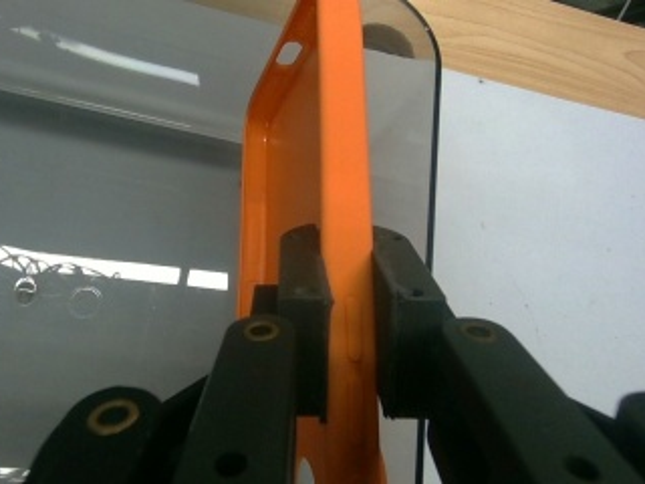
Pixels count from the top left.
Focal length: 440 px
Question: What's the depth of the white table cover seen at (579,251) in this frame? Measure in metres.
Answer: 0.235 m

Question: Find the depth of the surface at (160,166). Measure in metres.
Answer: 0.188 m

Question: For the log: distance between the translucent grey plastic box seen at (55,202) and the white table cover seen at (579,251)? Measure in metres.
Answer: 0.252 m

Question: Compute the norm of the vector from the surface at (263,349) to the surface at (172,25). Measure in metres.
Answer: 0.199 m

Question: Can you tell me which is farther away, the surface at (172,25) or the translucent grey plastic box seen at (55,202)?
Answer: the surface at (172,25)

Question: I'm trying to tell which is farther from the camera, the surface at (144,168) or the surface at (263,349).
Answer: the surface at (144,168)

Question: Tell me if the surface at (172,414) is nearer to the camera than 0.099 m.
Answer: yes

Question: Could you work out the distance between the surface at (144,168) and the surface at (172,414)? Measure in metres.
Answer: 0.148 m

